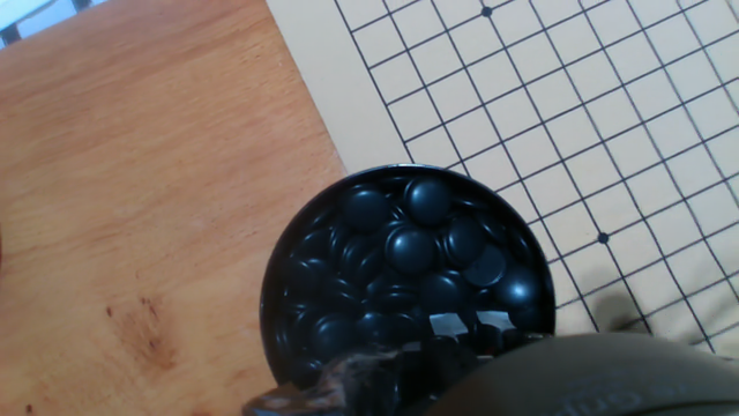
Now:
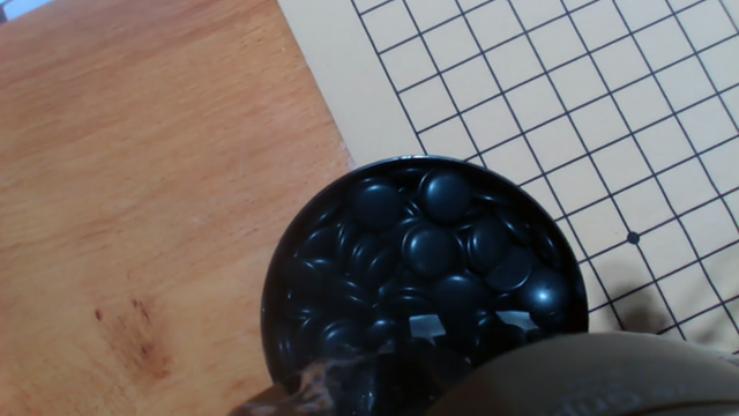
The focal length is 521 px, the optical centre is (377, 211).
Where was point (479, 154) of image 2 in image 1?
[462, 161]
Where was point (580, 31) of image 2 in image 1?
[556, 47]
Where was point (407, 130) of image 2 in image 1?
[395, 139]
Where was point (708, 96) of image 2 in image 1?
[674, 106]
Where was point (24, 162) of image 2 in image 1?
[40, 170]
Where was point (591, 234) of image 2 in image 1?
[564, 234]
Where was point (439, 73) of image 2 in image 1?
[425, 86]
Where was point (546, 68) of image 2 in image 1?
[524, 81]
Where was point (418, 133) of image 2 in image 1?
[405, 142]
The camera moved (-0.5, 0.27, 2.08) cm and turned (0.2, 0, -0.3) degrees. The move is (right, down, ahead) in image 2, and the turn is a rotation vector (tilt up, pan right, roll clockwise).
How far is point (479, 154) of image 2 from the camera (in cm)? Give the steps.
Same point in image 1: (462, 161)
Lens distortion: small
Without the rotation = (462, 161) rotated by (-0.2, 0, 0.3) degrees = (462, 163)
Shift in x = 462 - 479 = -17 px
Pixels from centre = 462 - 377 = 85 px
Depth = (focal length * move right - pixels from centre * move ahead) / shift = (521 * (-0.5) - 85 * 2.08) / (-17) = (-260.5 - 176.8) / (-17) = -437.3 / (-17) = 25.7 cm
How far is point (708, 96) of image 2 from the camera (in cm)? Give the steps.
Same point in image 1: (674, 106)
Lens distortion: small
Without the rotation = (674, 106) rotated by (-0.2, 0, 0.3) degrees = (674, 109)
Shift in x = 674 - 708 = -34 px
Pixels from centre = 674 - 377 = 297 px
Depth = (focal length * move right - pixels from centre * move ahead) / shift = (521 * (-0.5) - 297 * 2.08) / (-34) = (-260.5 - 617.76) / (-34) = -878.26 / (-34) = 25.8 cm
